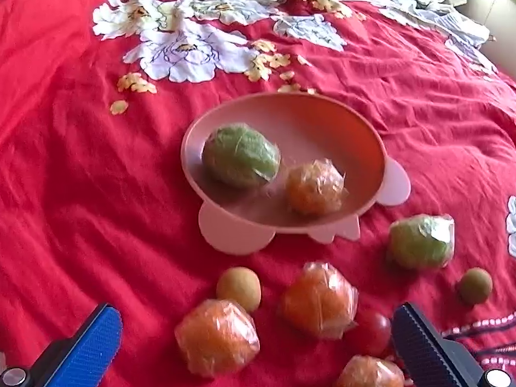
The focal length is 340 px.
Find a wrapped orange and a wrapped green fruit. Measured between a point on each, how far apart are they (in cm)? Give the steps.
Wrapped orange: pixel (314, 188), depth ≈ 21.5 cm
Wrapped green fruit: pixel (242, 155), depth ≈ 21.2 cm
Difference in the image plane ≈ 5.1 cm
Depth difference = 21.5 − 21.2 = 0.3 cm
Distance = √(difference in the image plane² + depth difference²) = √(5.1² + 0.3²) = 5.1 cm
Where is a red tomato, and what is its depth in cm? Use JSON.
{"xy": [371, 333], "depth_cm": 17.6}
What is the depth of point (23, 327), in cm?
14.2
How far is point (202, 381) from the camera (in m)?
0.156
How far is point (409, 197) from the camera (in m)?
0.244
